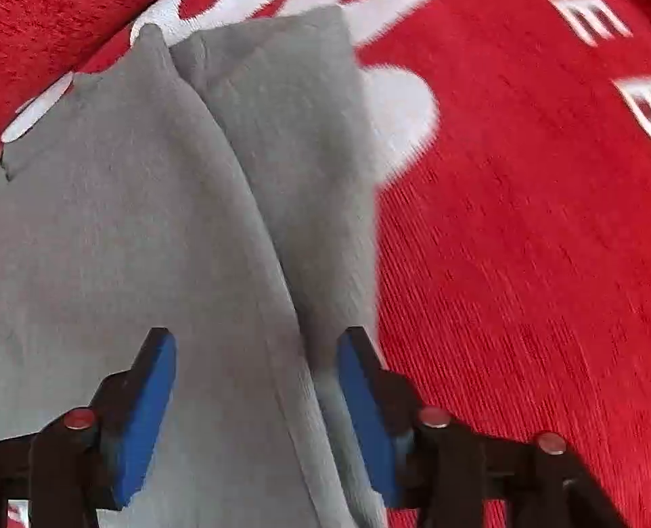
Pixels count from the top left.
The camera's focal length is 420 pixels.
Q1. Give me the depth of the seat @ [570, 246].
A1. 0.129m

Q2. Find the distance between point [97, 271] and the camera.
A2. 0.193m

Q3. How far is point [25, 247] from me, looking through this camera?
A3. 0.228m

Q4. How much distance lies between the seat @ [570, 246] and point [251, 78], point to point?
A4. 0.150m

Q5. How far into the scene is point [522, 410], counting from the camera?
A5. 0.126m

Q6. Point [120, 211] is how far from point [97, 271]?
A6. 0.034m

